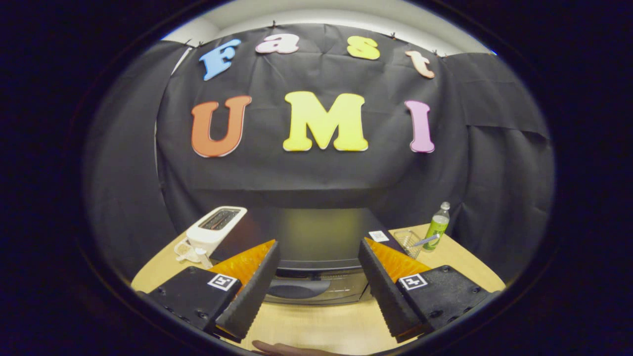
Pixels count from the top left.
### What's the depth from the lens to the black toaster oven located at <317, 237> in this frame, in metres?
0.285 meters

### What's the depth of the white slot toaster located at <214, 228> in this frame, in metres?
0.336 meters

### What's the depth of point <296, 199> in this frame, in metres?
0.653 meters

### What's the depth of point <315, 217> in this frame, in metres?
0.374 meters

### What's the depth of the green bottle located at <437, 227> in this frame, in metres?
0.391 meters

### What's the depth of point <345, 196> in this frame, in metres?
0.666 meters

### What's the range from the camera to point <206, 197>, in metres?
0.623 meters

